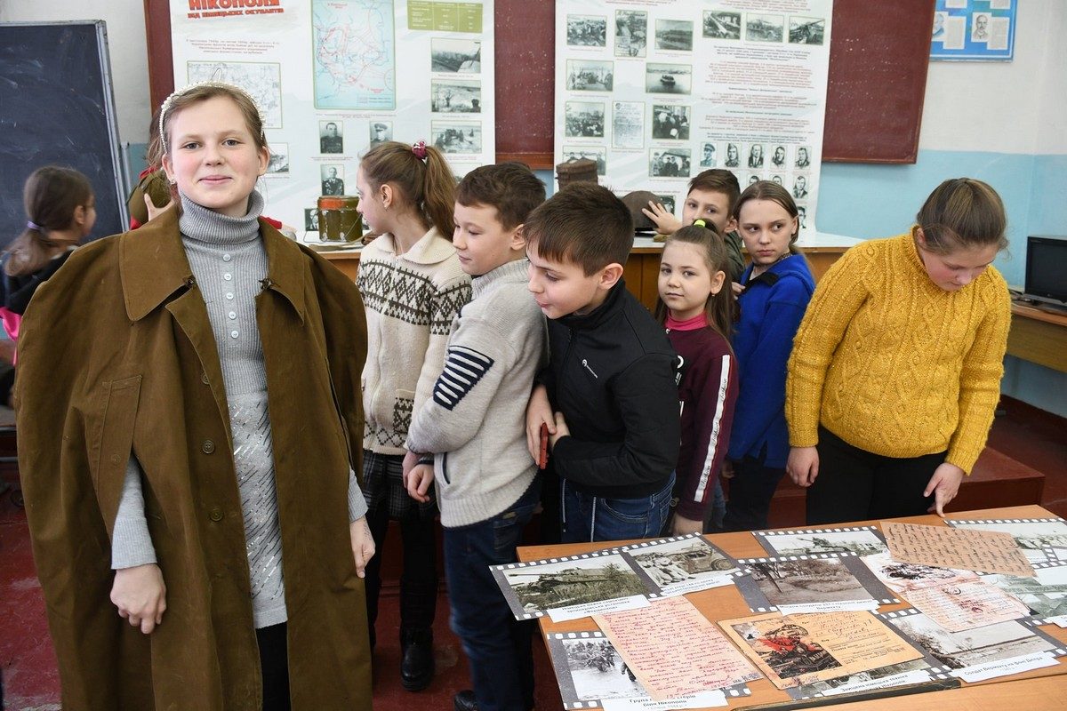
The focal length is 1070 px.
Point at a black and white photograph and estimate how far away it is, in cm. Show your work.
Pixel: (972, 641)
Edges: (889, 619), (1055, 647)
Size in pixels = √((1055 − 889)² + (647 − 619)²) = 168 px
Actual size ≈ 28.3 cm
Depth = focal length × actual size ÷ size in pixels = 1070 × 28.3 ÷ 168 = 180.2 cm
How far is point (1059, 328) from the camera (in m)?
4.496
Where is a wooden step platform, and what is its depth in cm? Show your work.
Pixel: (971, 496)
Edges: (770, 508), (1044, 479)
Size in pixels = √((1044 − 770)² + (508 − 479)²) = 276 px
Actual size ≈ 92.2 cm
Depth = focal length × actual size ÷ size in pixels = 1070 × 92.2 ÷ 276 = 357.4 cm
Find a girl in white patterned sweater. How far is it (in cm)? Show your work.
Pixel: (404, 363)
Edges: (404, 683), (407, 145)
Size in pixels = √((407 − 404)² + (683 − 145)²) = 538 px
Actual size ≈ 127.9 cm
Depth = focal length × actual size ÷ size in pixels = 1070 × 127.9 ÷ 538 = 254.4 cm
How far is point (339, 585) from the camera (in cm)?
191.5
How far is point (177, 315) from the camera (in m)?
1.685
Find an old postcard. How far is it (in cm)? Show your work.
Pixel: (817, 645)
Edges: (730, 636), (919, 651)
Size in pixels = √((919 − 730)² + (651 − 636)²) = 190 px
Actual size ≈ 31.5 cm
Depth = focal length × actual size ÷ size in pixels = 1070 × 31.5 ÷ 190 = 177.4 cm
